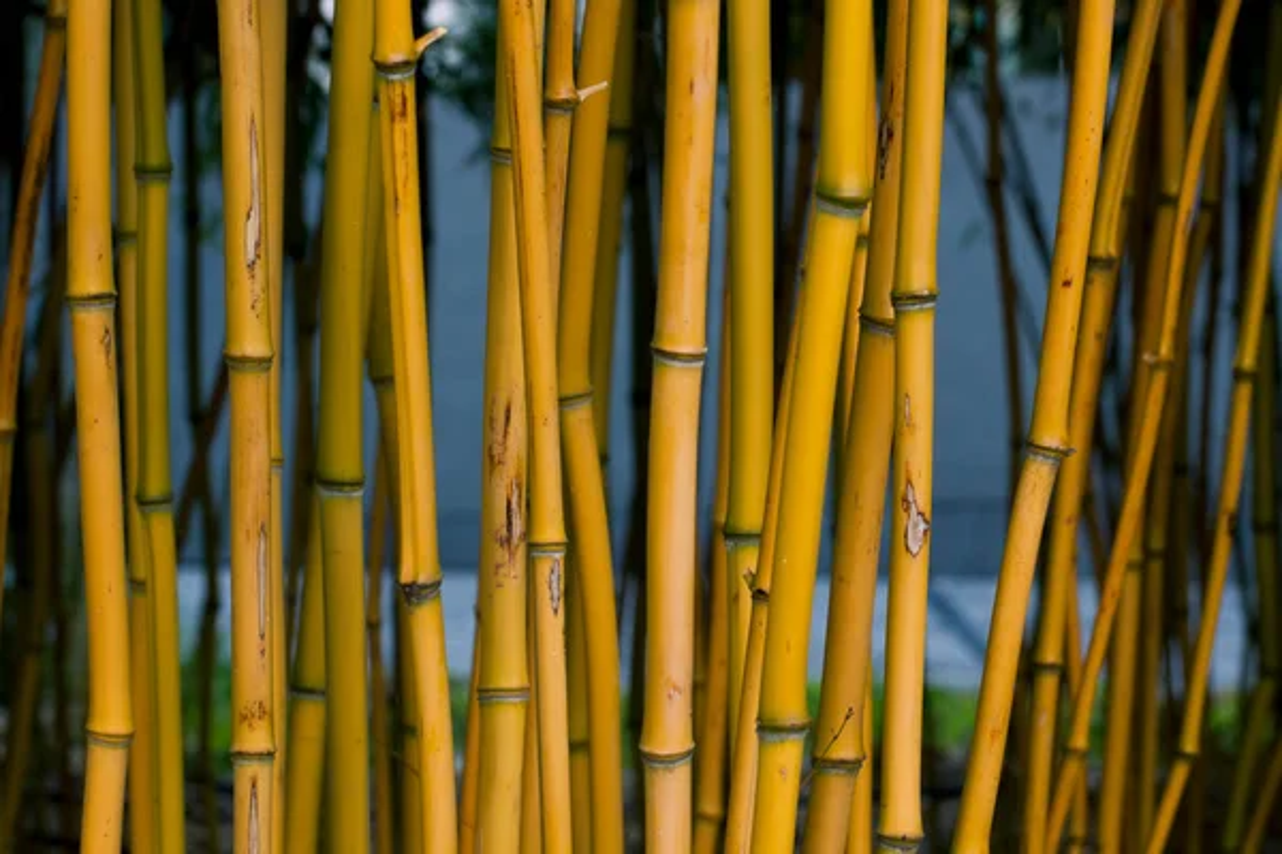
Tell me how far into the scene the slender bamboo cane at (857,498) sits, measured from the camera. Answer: About 4.9 feet.
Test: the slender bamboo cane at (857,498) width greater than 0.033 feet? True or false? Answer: True.
